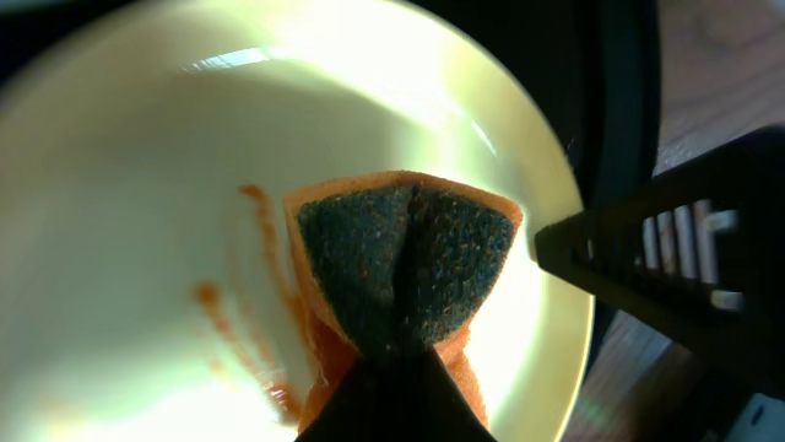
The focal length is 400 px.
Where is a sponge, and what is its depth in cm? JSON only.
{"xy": [401, 235], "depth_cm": 8.1}
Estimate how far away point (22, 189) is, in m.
0.09
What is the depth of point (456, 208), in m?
0.08
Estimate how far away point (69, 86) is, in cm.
8.9
